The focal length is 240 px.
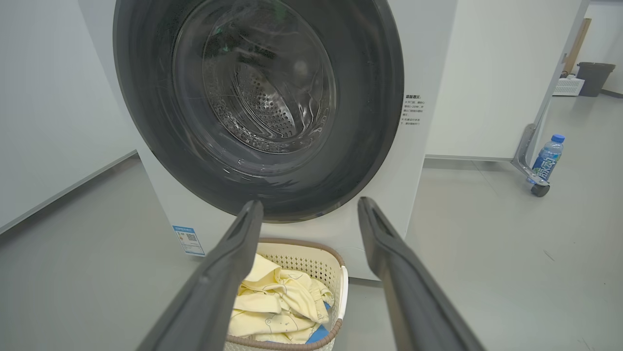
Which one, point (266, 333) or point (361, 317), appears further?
point (361, 317)

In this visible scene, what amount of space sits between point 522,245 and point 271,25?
88.5 cm

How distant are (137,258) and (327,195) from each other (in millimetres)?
649

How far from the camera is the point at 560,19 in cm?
75.2

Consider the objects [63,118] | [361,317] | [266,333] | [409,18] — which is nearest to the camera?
[409,18]

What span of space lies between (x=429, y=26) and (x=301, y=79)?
0.21 m

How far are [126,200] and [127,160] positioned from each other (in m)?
0.46

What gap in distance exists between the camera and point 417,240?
0.74 meters

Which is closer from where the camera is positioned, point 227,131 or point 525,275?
point 227,131

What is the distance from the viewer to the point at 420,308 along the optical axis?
0.204ft

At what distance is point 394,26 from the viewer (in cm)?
29.3

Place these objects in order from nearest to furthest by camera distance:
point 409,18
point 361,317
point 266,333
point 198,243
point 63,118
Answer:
point 409,18 → point 266,333 → point 361,317 → point 198,243 → point 63,118

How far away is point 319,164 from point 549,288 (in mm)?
677

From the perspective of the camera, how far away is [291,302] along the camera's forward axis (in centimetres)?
51.4

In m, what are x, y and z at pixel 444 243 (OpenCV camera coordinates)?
(0.405, 0.213, 0.725)

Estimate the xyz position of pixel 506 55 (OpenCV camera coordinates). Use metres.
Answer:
(0.692, -0.413, 0.828)

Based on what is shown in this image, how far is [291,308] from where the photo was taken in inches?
20.31

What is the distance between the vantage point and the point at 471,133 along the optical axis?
98.2cm

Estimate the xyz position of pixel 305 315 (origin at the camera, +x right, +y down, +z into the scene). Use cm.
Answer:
(-1.0, 29.4, 49.8)

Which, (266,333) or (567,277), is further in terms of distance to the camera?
(567,277)

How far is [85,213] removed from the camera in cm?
91.0

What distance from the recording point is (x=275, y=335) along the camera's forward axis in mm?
462

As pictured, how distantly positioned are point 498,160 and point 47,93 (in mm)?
1830
